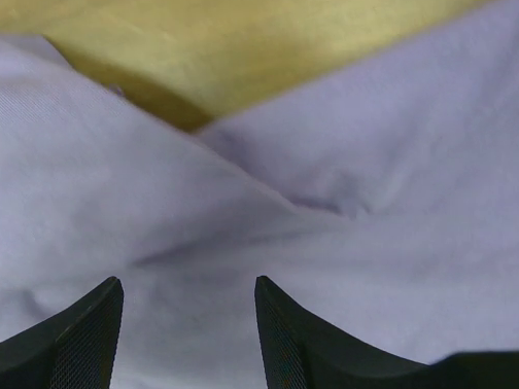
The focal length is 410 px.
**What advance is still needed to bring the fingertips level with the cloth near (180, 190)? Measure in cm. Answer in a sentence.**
To be level with the cloth near (180, 190), the gripper must still advance 2.8 centimeters.

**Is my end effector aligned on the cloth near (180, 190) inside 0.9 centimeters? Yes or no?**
no

